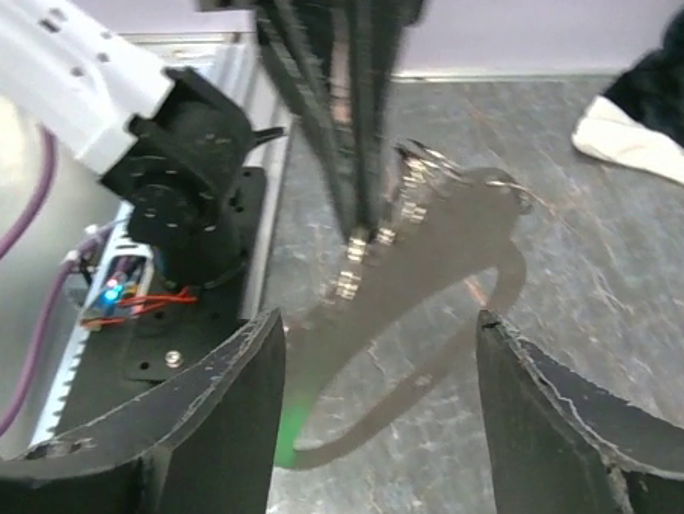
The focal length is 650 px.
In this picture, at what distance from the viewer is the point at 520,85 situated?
0.607 m

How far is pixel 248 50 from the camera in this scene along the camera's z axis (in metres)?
0.675

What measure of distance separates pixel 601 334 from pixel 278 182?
282 mm

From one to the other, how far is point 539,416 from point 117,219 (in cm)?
49.3

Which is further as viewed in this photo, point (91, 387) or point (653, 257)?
point (653, 257)

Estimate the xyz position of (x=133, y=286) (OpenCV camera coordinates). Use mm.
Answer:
(-150, 21, 484)

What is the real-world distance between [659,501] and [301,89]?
179mm

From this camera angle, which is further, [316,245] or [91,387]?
[316,245]

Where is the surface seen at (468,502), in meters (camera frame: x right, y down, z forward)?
(0.074, 0.142, 0.373)

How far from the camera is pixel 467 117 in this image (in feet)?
1.922

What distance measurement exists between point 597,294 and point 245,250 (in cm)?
25.8

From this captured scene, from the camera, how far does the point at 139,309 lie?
0.465 m

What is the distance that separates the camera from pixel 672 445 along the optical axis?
0.072 meters

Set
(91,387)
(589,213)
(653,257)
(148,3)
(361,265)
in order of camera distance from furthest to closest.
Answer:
(148,3), (589,213), (653,257), (91,387), (361,265)

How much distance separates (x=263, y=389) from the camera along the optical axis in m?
0.121

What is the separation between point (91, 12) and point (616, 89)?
53.3 centimetres

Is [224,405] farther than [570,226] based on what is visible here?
No

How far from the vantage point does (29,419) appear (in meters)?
0.430

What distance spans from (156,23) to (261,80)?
0.150 meters

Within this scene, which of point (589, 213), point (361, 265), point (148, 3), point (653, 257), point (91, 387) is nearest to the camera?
point (361, 265)

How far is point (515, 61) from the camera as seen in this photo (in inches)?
27.23

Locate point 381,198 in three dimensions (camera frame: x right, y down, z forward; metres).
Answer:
(0.013, -0.018, 0.203)

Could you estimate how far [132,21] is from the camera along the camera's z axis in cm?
70.0
